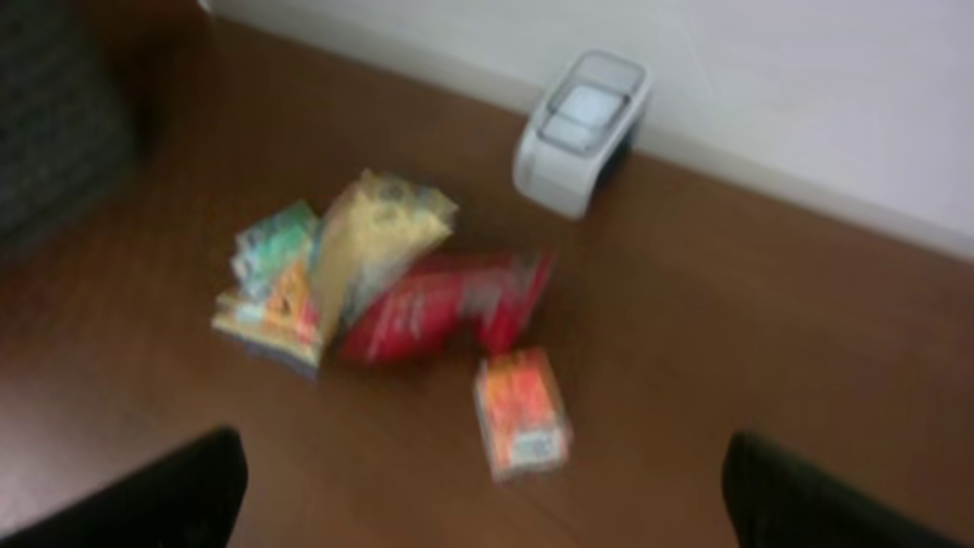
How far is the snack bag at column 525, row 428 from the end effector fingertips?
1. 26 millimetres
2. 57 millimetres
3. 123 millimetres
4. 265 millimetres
4
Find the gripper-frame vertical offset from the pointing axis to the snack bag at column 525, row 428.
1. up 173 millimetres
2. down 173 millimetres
2
